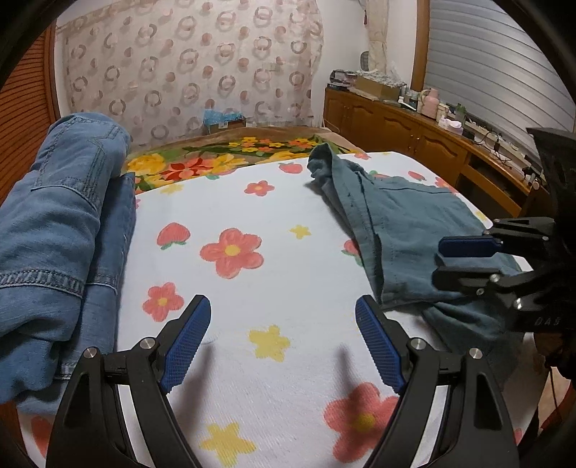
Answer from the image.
<question>The white flower-printed woven cloth sheet at pixel x=274, y=288 — depth?</question>
<answer>About 16.0 cm</answer>
<question>depth from camera for the point at x=270, y=251</question>
<answer>About 18.5 cm</answer>
<question>Check whether the point at x=171, y=172 lies at a greater depth than the point at x=184, y=131. Return a boolean.</question>
<answer>False</answer>
<question>distance from camera to the point at x=153, y=100?</question>
<answer>About 123.8 cm</answer>
